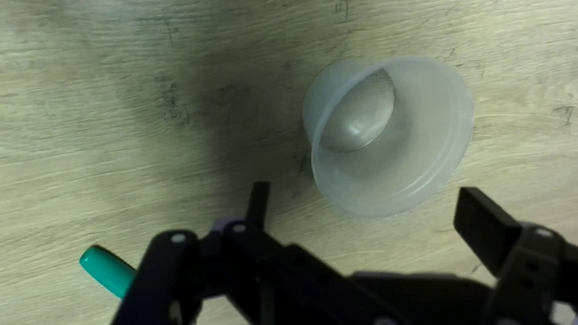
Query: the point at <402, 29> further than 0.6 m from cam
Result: no
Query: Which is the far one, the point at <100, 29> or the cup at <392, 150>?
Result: cup at <392, 150>
